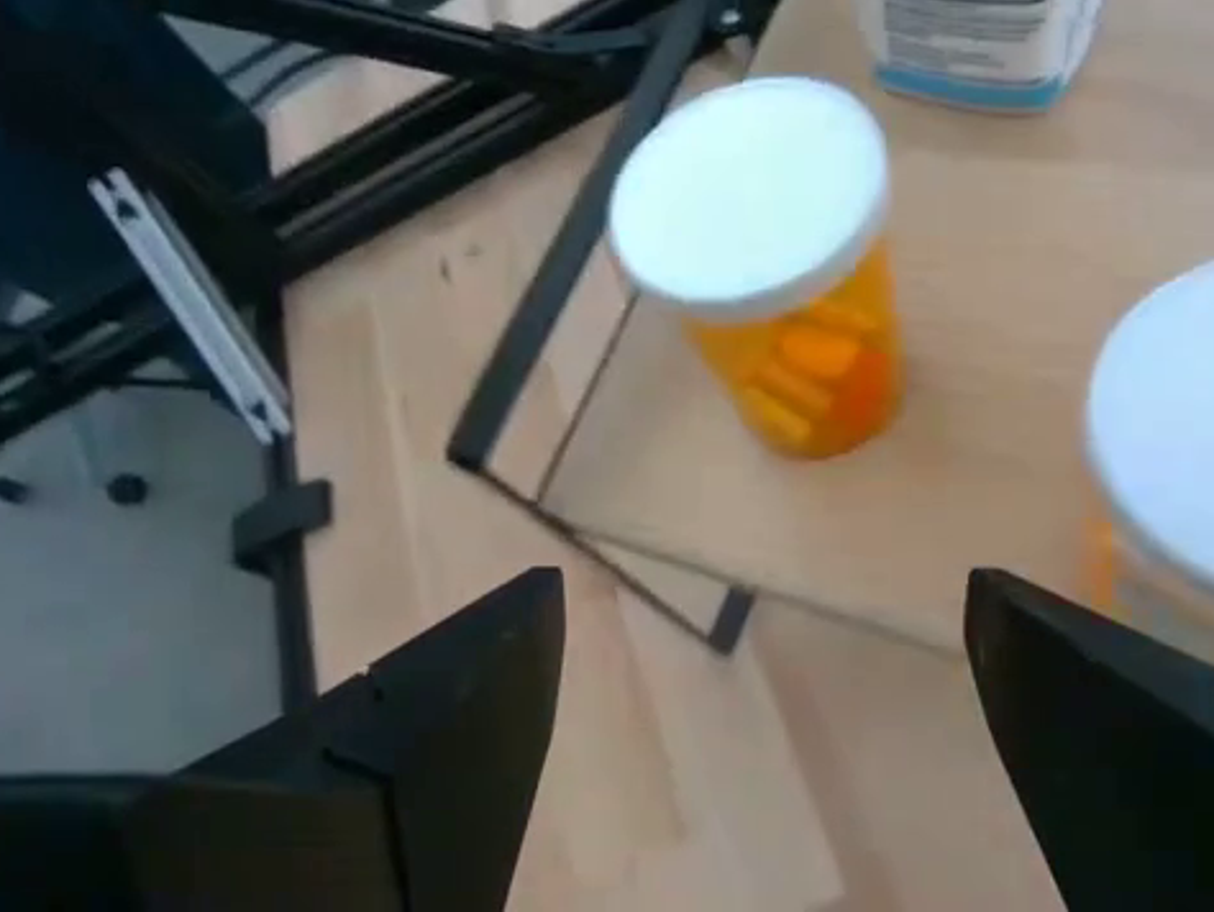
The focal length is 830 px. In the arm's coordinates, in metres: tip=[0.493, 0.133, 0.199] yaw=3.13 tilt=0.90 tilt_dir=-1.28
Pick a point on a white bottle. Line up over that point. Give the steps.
White bottle: at (977, 49)
Where the gripper would land: (941, 772)
Offset right in the image ≈ 0.043 m
Offset up in the image ≈ 0.139 m
Image right, in the arm's axes = (cos(yaw), sin(yaw)) = (cos(3.13), sin(3.13)) = (-1.000, 0.012)
Image up, in the arm's axes = (-sin(yaw), cos(yaw)) = (-0.012, -1.000)
Move = offset right · image right + offset up · image up = 0.043 · (-1.000, 0.012) + 0.139 · (-0.012, -1.000) = (-0.045, -0.138) m
New position = tip + move = (0.493, 0.133) + (-0.045, -0.138) = (0.448, -0.005) m
Distance to move = √((-0.045)² + (-0.138)²) = 0.145 m
Already lined up (within 0.02 m)? 0.145 ≥ 0.02, so no
